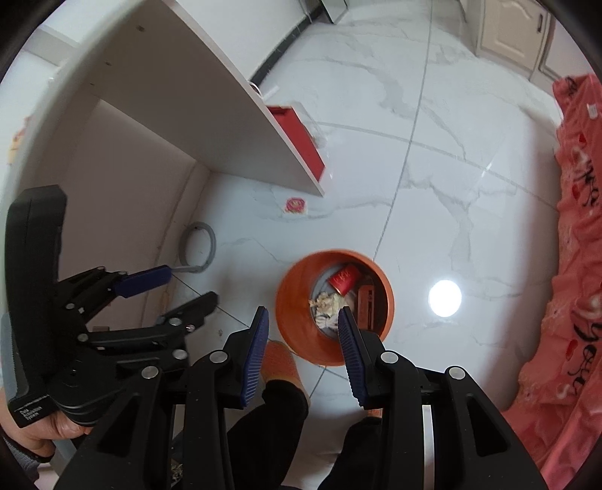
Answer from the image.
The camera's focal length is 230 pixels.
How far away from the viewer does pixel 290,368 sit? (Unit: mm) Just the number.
644
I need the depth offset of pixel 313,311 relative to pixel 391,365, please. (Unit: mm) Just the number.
589
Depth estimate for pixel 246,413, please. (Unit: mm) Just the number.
711
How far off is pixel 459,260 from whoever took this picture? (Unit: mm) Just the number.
564
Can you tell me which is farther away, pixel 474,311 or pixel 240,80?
pixel 474,311
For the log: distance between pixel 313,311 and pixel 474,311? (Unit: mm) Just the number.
491
